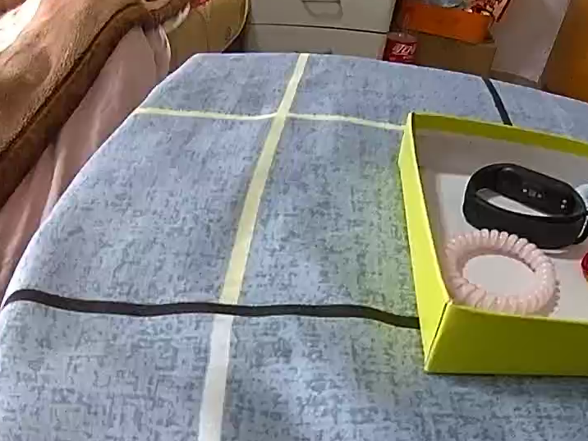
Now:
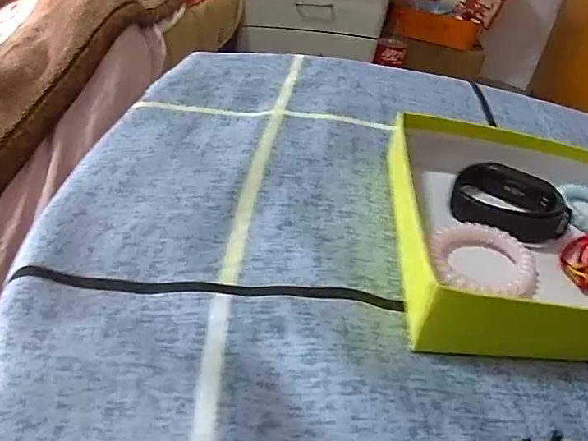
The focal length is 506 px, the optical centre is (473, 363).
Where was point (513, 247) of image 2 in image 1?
[532, 255]
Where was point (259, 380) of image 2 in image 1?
[265, 409]
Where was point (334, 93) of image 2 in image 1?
[341, 92]
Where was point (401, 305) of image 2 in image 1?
[415, 322]
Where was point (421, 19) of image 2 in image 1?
[431, 13]
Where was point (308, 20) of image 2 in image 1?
[316, 17]
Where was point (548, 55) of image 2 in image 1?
[559, 47]
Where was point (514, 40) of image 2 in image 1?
[525, 32]
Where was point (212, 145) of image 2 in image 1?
[213, 152]
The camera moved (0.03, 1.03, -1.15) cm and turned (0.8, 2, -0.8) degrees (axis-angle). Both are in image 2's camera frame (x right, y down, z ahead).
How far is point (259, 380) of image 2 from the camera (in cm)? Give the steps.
Same point in image 1: (265, 409)
Lens distortion: too large to triangulate
Estimated depth: about 16.1 cm
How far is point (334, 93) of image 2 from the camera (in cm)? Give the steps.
Same point in image 1: (341, 92)
Lens distortion: too large to triangulate
Estimated depth: about 32.0 cm
